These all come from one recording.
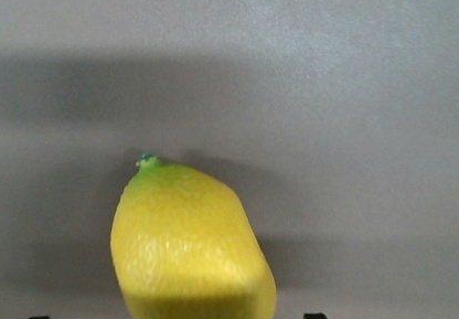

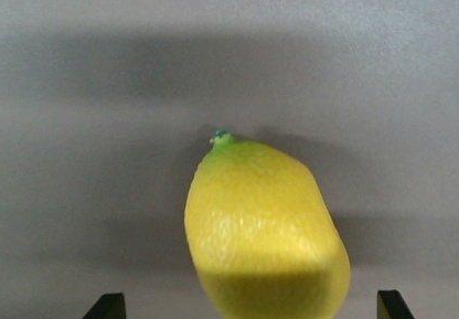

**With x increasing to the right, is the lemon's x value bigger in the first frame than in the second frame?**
no

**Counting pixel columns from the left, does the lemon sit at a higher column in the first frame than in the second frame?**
no

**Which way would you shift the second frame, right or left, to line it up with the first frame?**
left

